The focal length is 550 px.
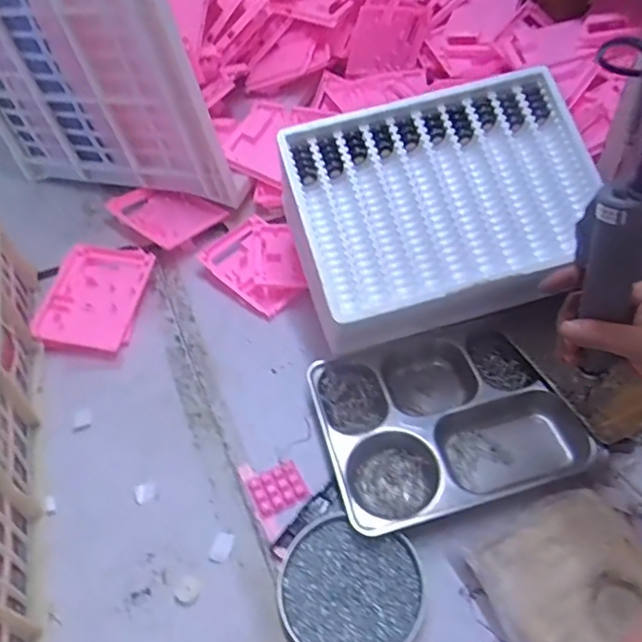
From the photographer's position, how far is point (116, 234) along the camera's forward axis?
2.954 feet

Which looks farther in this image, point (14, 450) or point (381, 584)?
point (14, 450)

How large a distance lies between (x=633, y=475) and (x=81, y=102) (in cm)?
89.5

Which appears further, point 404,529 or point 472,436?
point 472,436

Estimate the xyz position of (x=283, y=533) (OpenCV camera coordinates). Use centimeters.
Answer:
(-4.0, 22.4, 57.9)

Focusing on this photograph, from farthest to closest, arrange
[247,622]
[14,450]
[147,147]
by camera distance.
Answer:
[147,147], [14,450], [247,622]

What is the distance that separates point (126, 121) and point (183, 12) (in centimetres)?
20.8

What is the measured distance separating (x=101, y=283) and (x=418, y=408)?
1.578 ft

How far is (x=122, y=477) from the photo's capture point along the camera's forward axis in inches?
24.87

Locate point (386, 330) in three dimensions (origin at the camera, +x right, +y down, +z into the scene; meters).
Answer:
(0.082, 0.012, 0.687)

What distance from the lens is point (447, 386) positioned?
0.692 meters

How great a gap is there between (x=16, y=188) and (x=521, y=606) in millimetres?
1035

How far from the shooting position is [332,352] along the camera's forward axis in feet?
2.315

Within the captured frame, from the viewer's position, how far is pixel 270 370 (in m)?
0.727

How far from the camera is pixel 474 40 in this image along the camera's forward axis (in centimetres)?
104.5

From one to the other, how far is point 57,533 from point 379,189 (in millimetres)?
526

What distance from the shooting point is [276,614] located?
20.72 inches

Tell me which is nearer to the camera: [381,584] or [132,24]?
[381,584]

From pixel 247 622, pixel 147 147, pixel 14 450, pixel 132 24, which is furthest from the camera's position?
pixel 147 147

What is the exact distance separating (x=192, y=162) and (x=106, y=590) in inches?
23.44

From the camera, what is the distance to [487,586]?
20.14 inches

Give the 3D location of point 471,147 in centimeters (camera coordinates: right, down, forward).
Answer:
(18.4, -21.2, 67.1)

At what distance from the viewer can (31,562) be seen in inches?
21.83
